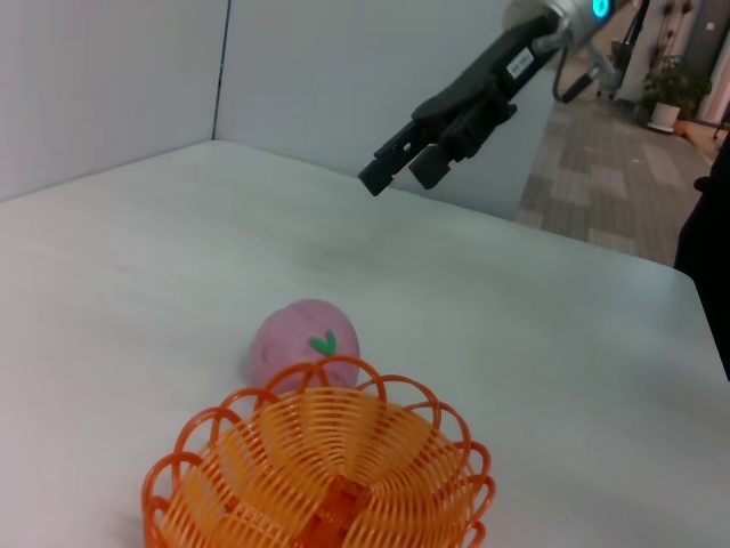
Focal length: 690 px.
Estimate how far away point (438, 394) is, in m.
0.413
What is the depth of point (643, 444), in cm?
40.8
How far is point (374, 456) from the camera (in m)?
0.297
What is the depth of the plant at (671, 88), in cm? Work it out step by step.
Actual size ≈ 33.1 cm
Endpoints: (650, 73), (696, 107)
Size in the image = √((696 − 650)² + (107 − 73)²) = 57 px
Distance = focal length × actual size ÷ size in the image = 690 × 33.1 ÷ 57 = 400.7 cm
